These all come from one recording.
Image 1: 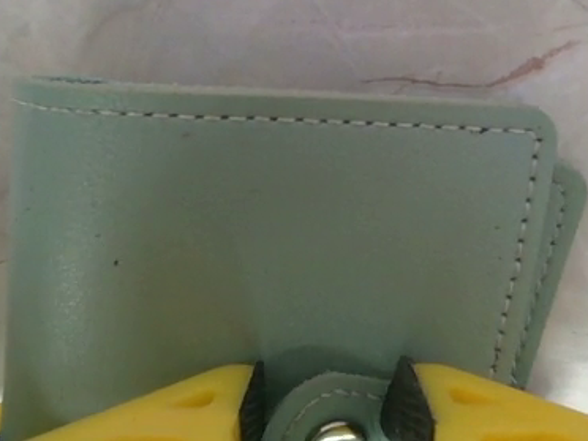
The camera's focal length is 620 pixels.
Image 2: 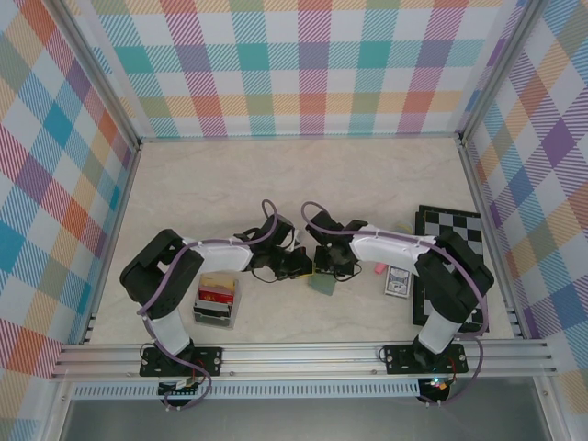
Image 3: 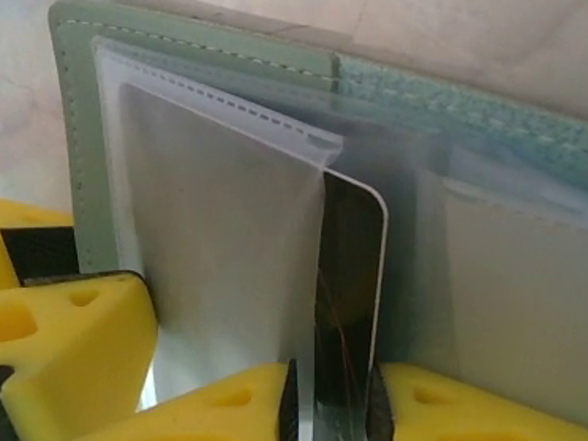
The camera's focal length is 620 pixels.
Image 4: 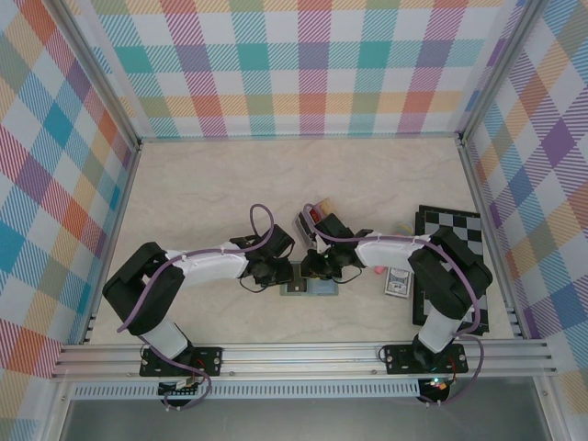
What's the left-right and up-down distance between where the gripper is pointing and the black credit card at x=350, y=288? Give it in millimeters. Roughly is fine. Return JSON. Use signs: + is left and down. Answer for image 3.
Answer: {"left_mm": -2, "down_mm": -18}
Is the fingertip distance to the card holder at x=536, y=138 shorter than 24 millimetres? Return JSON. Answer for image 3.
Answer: {"estimate": false}
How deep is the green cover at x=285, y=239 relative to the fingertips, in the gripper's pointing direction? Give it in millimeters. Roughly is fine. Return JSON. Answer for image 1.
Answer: {"estimate_mm": 5}
